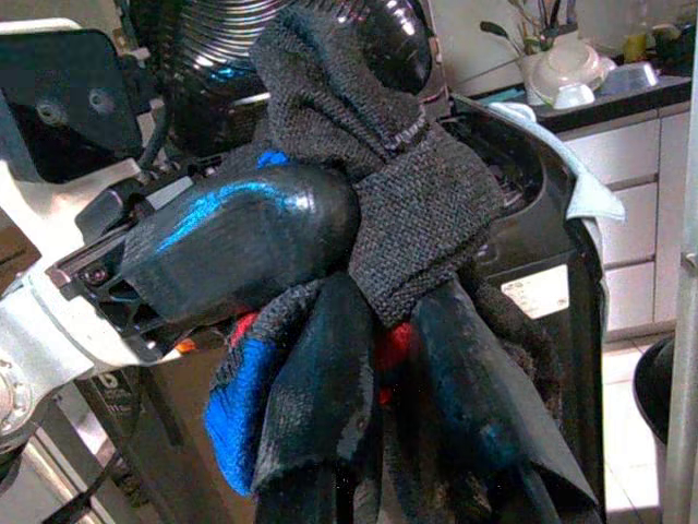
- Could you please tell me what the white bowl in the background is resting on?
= The white bowl is on the dark countertop above the white drawers.
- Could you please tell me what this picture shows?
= It shows a robot gripper with dark fingers among dark knitted fabric items, in front of a black top-loading machine that looks like a washing machine.
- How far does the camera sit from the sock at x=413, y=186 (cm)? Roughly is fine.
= 8
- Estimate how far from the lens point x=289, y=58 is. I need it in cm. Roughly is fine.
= 9
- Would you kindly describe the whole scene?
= In the foreground, dark gripper fingers are in among dark grey knitted fabric, with some blue and red patches visible. Behind them is a black appliance with its lid raised and a light-coloured cloth hanging over its side. On the right are white drawers under a dark countertop with dishes and a plant, above a tiled floor.
